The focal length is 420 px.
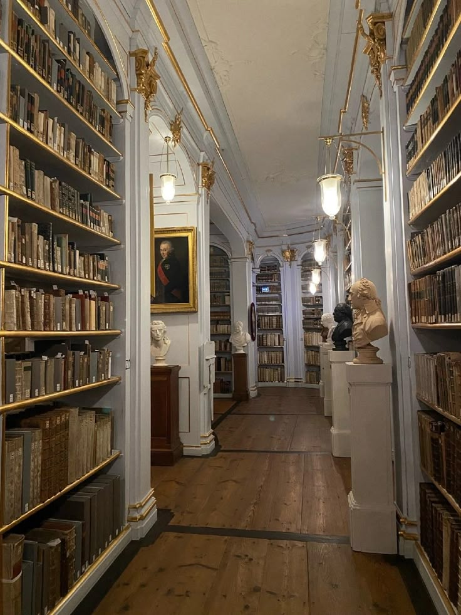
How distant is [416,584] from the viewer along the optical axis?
7.06 ft

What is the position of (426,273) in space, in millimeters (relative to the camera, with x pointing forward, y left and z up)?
(2441, -1145, 201)

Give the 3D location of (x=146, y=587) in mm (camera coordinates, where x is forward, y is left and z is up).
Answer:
(2164, 432, -1444)

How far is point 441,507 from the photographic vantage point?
6.73 feet

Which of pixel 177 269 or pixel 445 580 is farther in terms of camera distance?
pixel 177 269

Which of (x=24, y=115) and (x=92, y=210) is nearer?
(x=24, y=115)

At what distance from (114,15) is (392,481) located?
11.1ft

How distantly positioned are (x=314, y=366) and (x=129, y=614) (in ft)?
26.7

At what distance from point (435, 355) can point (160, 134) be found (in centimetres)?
328

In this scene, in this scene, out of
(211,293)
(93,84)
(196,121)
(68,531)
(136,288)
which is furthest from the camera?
(211,293)

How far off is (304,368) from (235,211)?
14.2ft

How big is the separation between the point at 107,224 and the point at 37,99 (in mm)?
884

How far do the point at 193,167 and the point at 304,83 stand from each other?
1410 millimetres

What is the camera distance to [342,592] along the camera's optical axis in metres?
2.10

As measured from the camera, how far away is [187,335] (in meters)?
4.71

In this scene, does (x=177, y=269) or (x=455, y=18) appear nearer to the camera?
(x=455, y=18)

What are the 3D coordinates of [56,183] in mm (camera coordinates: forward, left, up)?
(2070, 859, 613)

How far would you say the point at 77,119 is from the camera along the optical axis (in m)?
2.27

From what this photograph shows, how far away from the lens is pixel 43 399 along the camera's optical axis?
1841 millimetres

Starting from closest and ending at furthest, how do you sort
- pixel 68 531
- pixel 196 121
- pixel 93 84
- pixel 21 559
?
pixel 21 559 < pixel 68 531 < pixel 93 84 < pixel 196 121

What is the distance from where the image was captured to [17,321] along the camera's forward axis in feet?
5.69

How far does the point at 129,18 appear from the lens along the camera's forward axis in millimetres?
2844

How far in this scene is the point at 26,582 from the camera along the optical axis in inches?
67.4
